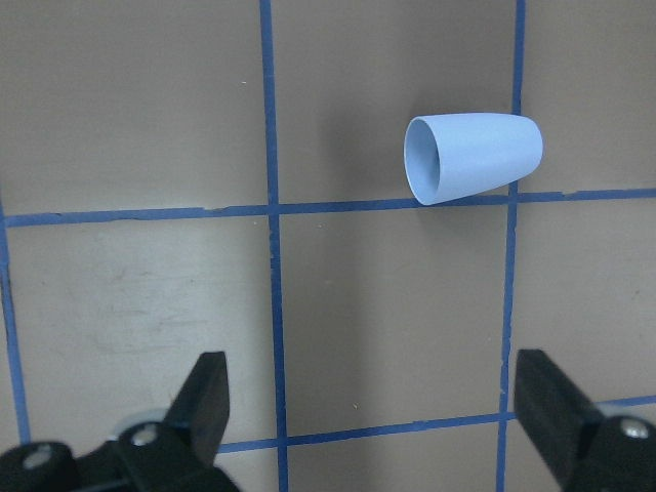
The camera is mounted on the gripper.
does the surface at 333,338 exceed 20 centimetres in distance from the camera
yes
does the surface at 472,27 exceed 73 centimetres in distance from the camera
no
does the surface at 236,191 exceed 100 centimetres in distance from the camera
no
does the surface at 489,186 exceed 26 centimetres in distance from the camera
yes
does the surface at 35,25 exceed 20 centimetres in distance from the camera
yes
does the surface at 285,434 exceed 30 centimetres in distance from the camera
yes
